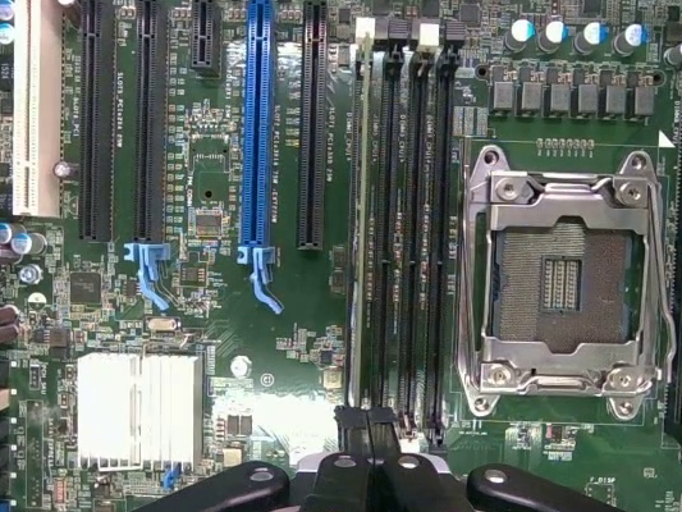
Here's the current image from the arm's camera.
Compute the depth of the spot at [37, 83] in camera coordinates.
182 millimeters
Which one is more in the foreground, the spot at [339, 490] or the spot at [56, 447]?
The spot at [339, 490]
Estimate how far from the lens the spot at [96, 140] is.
190 millimeters
